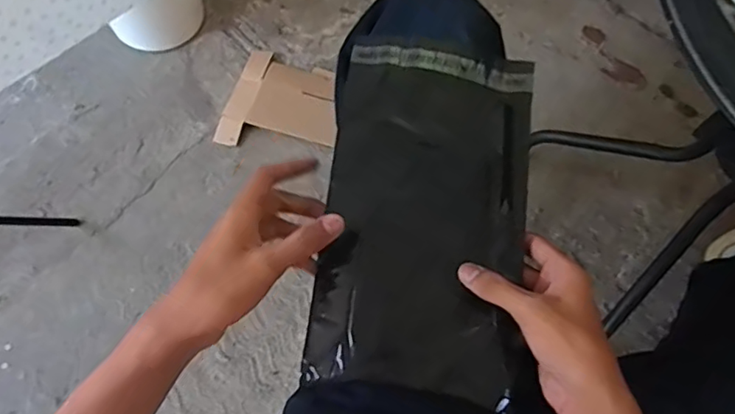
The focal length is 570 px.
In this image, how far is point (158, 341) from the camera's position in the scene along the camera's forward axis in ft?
1.270

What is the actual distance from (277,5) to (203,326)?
1.049 meters

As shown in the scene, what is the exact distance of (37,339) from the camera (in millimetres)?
998

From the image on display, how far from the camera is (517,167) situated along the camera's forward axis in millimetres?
471

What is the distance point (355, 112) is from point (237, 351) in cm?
63.8

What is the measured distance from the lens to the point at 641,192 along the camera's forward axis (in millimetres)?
1149

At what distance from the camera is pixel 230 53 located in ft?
4.099

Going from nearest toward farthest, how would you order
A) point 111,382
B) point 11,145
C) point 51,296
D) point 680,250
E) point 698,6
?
point 111,382
point 698,6
point 680,250
point 51,296
point 11,145

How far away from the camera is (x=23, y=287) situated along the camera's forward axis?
102.3 cm

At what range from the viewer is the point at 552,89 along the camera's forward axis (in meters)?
1.240

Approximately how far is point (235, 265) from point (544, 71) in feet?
3.392

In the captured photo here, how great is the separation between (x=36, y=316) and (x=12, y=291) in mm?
64

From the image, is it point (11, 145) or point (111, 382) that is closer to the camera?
point (111, 382)

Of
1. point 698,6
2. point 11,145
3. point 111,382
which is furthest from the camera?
point 11,145

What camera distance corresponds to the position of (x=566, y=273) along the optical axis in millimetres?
438

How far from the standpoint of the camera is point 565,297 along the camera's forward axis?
0.417 metres

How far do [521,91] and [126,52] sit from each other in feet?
3.226

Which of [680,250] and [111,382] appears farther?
[680,250]

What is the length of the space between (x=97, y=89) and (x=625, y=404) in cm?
115.2

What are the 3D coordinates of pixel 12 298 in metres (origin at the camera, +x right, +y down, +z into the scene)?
(-0.620, 0.160, 1.016)

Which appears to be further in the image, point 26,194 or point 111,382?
point 26,194

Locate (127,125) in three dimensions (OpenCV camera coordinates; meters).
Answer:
(-0.480, -0.164, 1.167)

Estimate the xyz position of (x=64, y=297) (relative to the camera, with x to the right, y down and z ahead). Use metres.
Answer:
(-0.538, 0.160, 1.029)
